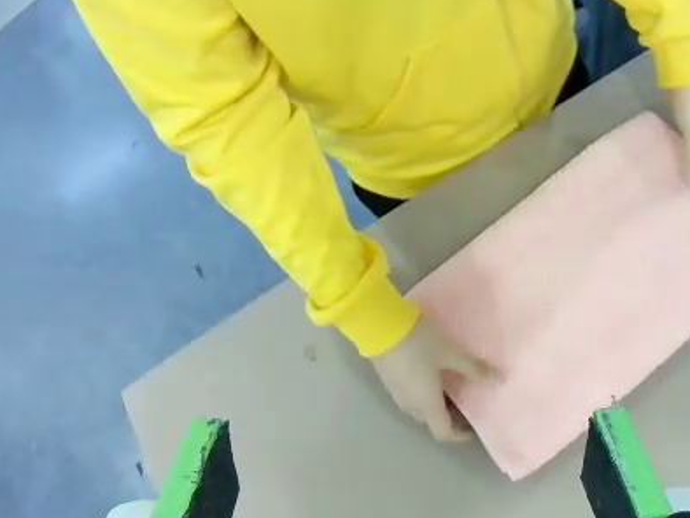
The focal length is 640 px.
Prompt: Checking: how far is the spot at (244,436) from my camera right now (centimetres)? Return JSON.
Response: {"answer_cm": 73.4}

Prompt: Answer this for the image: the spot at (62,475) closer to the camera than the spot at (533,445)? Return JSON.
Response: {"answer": false}

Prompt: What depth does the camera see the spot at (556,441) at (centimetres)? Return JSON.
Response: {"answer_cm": 58.9}

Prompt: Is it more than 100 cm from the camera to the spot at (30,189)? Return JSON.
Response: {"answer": true}

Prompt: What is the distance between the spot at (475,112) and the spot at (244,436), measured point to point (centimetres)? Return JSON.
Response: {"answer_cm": 46.4}

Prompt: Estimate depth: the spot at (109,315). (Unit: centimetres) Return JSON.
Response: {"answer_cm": 195.9}

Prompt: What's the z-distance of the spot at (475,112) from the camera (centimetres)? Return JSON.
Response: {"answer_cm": 69.5}

